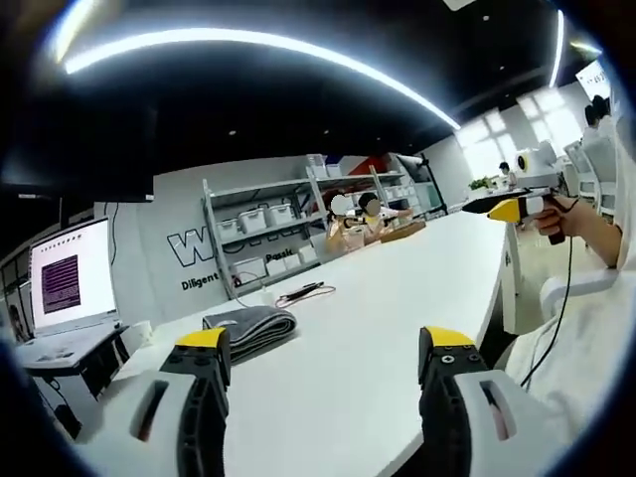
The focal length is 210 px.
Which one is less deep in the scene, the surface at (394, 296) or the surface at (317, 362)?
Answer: the surface at (317, 362)
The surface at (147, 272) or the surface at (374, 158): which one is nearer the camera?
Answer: the surface at (147, 272)
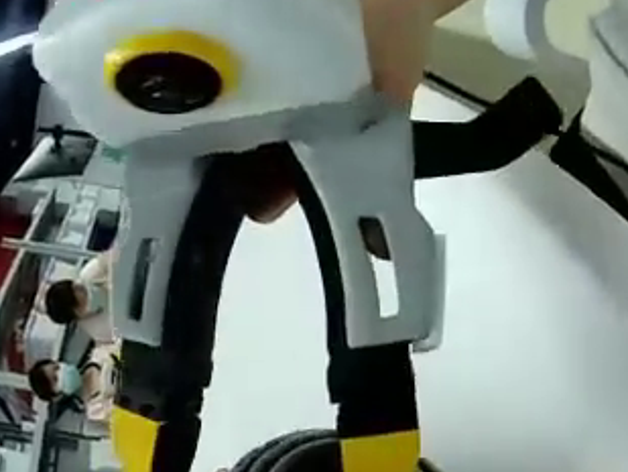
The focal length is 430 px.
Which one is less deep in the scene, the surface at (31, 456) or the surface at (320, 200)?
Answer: the surface at (320, 200)
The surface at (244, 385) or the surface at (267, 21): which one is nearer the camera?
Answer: the surface at (267, 21)
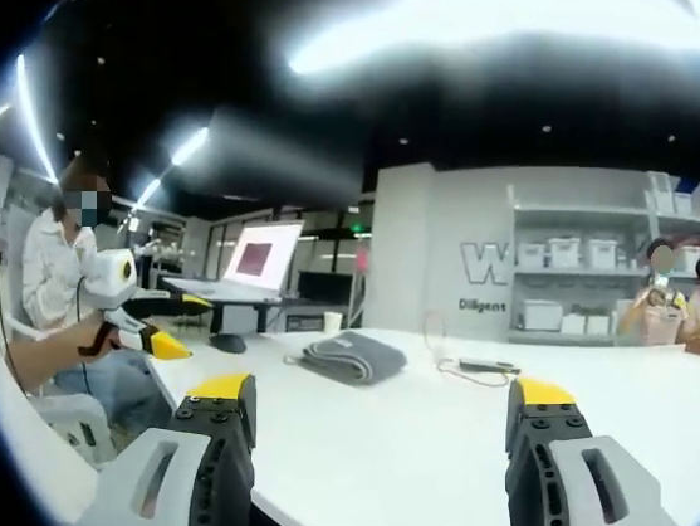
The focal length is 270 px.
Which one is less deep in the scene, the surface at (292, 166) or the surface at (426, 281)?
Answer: the surface at (292, 166)
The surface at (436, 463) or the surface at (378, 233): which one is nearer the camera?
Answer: the surface at (436, 463)
